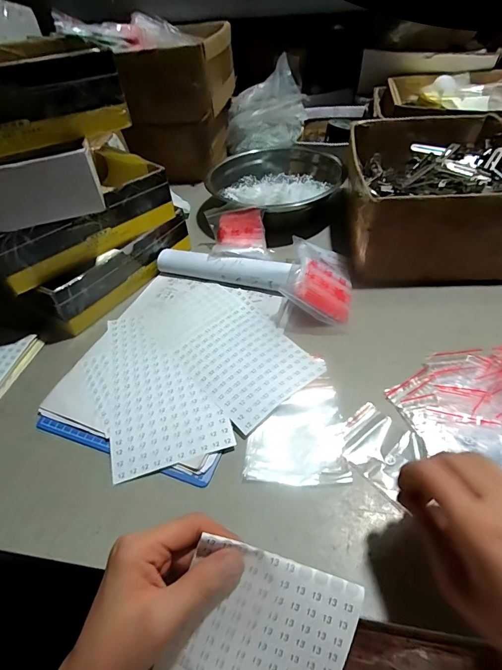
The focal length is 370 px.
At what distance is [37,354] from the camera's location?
48.5 cm

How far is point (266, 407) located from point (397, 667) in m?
0.27

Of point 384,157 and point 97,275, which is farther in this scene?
point 384,157

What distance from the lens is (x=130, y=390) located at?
0.43 m

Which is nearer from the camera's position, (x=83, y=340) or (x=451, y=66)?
(x=83, y=340)

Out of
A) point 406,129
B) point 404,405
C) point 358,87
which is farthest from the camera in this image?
point 358,87

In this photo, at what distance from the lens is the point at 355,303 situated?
512mm

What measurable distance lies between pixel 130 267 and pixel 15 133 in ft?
0.67

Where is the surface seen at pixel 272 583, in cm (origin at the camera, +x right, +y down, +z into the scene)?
(1.5, 17.8, 26.5)

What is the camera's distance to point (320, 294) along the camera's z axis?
475 mm

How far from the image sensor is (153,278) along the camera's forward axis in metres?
0.57

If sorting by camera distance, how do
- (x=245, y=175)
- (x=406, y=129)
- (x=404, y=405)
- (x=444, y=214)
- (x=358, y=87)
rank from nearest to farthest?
(x=404, y=405)
(x=444, y=214)
(x=406, y=129)
(x=245, y=175)
(x=358, y=87)

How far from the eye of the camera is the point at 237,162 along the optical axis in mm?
702

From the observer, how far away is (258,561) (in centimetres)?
26.6

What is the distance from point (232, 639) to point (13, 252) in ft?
1.42

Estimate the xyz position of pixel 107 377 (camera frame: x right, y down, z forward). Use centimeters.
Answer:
(-17.1, 5.1, 44.2)

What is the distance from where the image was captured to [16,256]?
0.43m

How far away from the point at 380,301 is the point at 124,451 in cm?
37.9

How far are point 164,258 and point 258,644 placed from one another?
0.47 meters

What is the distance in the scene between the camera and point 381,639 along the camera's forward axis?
35.6 centimetres

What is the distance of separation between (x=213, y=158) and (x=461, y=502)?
774mm

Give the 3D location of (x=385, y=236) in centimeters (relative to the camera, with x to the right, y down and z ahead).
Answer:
(17.7, -13.0, 48.6)

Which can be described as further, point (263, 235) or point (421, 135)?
point (421, 135)
